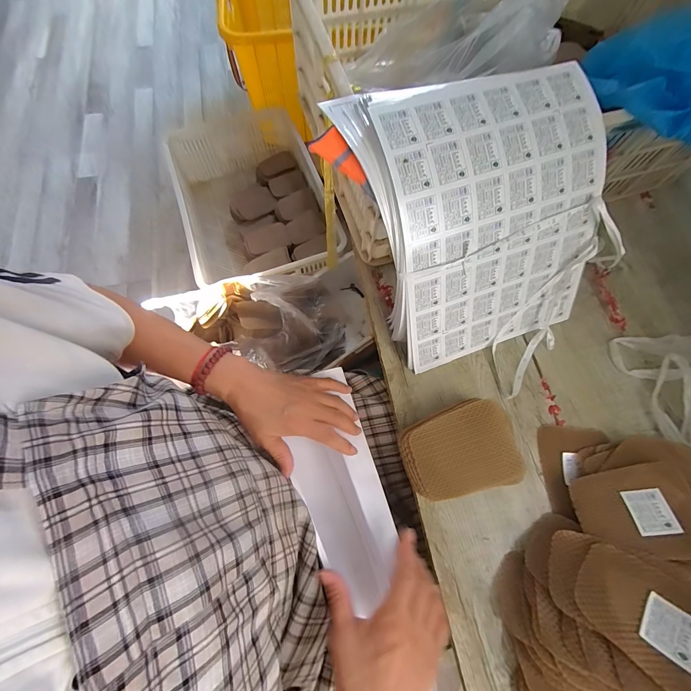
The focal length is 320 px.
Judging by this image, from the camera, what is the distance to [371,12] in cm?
57.2

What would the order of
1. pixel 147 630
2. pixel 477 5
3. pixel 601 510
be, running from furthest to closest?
pixel 477 5 → pixel 601 510 → pixel 147 630

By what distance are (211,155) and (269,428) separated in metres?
1.37

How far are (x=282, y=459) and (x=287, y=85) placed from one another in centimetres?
136.8

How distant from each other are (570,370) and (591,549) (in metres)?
0.23

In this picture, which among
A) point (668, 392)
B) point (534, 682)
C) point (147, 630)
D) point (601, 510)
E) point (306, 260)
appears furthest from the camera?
point (306, 260)

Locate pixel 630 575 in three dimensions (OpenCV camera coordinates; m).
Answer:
(0.296, 0.239, 0.337)

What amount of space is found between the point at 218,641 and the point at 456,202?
408 millimetres

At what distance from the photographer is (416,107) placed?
33.8 cm

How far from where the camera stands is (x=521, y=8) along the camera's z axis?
14.78 inches

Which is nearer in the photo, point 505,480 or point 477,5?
point 505,480

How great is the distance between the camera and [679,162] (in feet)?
1.88

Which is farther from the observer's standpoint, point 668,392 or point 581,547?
point 668,392

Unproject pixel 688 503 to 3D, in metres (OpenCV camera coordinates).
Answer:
(0.393, 0.180, 0.371)

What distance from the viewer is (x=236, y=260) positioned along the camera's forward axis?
1.20m

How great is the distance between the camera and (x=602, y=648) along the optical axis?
308 mm

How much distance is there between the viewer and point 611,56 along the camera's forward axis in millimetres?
424

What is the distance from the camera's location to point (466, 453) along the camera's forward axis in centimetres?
39.0

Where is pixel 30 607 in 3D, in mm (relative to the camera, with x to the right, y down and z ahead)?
(-138, 115, 143)

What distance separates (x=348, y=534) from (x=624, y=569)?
0.977ft

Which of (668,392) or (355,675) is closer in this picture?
(355,675)

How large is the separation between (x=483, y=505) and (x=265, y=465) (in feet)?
0.90

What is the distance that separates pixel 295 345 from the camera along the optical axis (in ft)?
2.43
